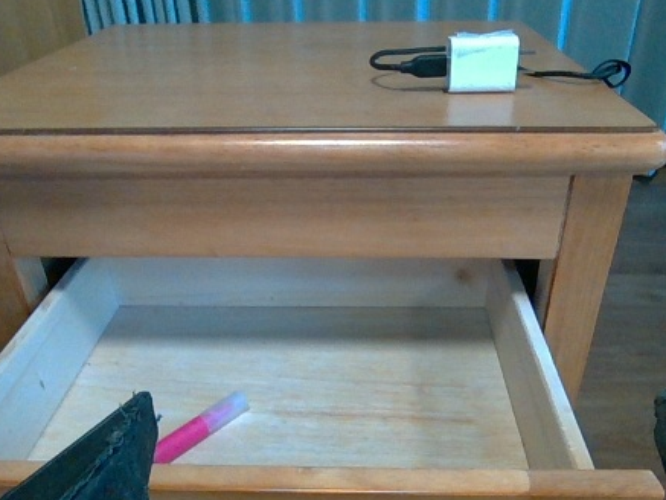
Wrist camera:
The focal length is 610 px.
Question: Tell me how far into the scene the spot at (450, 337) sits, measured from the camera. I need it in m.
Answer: The depth is 0.500m.

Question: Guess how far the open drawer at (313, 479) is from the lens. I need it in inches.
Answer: About 9.9in from the camera.

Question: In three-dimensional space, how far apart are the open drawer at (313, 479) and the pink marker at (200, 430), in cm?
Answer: Roughly 17.6cm.

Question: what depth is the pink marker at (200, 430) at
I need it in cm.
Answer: Roughly 40.5cm.

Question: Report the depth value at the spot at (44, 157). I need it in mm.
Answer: Roughly 369mm.

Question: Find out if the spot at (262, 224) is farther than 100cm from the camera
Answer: no

